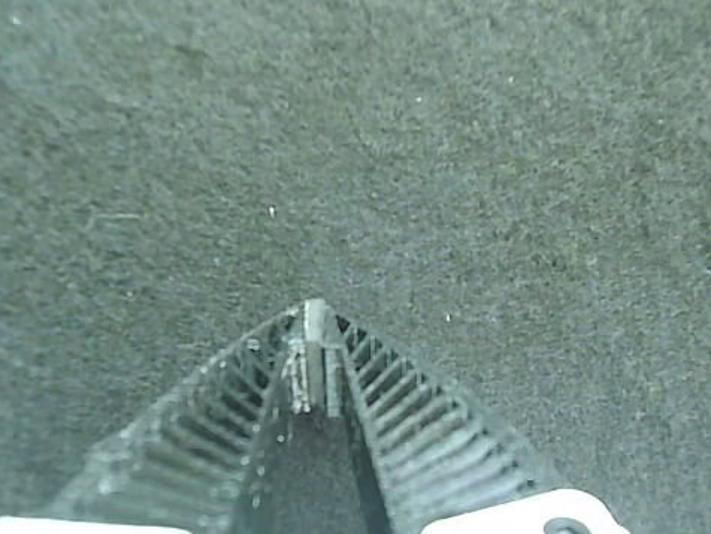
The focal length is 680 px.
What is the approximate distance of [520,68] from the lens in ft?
0.52

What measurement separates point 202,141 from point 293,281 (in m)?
0.04

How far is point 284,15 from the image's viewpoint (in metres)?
0.15

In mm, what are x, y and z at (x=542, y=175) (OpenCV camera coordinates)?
(45, -22, 162)

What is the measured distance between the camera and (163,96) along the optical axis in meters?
0.15

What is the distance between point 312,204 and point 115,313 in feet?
0.16

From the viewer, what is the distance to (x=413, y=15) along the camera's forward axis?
0.15 metres

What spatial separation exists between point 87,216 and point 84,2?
0.05 metres

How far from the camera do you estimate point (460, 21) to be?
156 mm

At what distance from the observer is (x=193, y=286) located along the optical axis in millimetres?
154

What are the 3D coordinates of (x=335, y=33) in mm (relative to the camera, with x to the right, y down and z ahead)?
(-5, -53, 153)

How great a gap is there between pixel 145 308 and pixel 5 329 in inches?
1.16

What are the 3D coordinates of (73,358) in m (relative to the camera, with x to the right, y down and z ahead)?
(-0.062, 0.020, 0.153)

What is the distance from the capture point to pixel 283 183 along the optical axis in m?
0.16

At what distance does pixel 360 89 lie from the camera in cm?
15.5

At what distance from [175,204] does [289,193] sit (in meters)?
0.03

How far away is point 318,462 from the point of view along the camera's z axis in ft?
0.47

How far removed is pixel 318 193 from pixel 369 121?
0.02m
